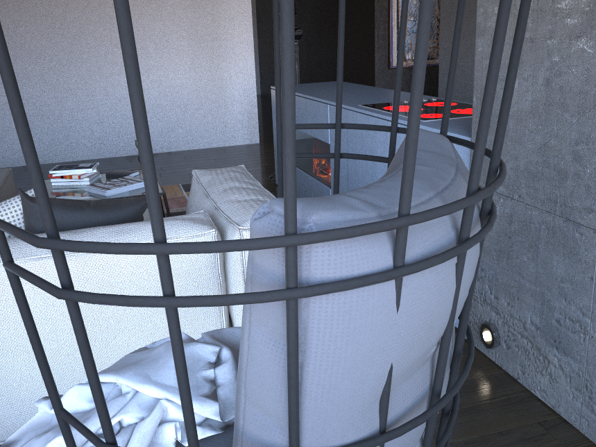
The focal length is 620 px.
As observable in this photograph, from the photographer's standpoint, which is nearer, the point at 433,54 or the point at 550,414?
the point at 550,414

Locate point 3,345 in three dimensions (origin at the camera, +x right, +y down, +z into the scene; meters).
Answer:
(-0.91, 0.37, 1.88)

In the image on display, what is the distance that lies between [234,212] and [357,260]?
1.63m

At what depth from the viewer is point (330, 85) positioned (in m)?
4.89

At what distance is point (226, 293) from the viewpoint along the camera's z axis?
2172 millimetres

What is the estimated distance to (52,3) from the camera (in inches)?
247

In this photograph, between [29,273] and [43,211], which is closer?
[43,211]

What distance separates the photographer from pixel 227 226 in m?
2.16

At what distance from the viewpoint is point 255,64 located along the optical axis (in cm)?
1293

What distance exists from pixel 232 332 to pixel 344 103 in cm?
273

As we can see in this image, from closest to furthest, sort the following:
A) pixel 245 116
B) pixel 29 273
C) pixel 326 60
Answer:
pixel 29 273 → pixel 245 116 → pixel 326 60

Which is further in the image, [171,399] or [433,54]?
[433,54]

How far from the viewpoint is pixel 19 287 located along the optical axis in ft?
2.33

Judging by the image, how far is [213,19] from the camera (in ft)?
22.3

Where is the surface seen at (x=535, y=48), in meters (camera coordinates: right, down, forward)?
(0.74, -0.55, 1.95)

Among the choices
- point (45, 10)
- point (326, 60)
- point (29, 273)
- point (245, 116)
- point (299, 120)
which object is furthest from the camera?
point (326, 60)

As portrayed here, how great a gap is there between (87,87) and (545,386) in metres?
5.82

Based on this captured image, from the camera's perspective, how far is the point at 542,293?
207 cm

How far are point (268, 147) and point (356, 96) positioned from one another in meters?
3.17

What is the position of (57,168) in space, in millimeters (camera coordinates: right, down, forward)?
(-1528, -350, 3862)

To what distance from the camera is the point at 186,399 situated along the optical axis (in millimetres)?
643

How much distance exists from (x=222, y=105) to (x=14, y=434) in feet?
21.0

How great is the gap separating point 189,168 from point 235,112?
4.35ft
